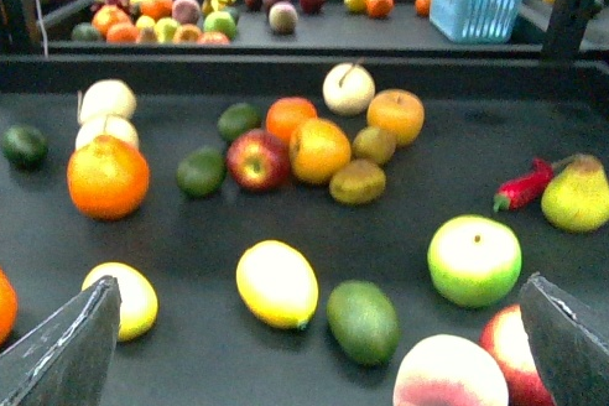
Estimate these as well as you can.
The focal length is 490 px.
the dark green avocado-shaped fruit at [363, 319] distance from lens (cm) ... 41.6
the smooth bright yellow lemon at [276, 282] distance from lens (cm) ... 44.6
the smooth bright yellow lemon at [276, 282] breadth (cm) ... 7.7
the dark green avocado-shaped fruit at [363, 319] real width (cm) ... 5.9
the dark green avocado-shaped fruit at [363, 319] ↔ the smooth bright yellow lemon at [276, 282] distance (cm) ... 8.3
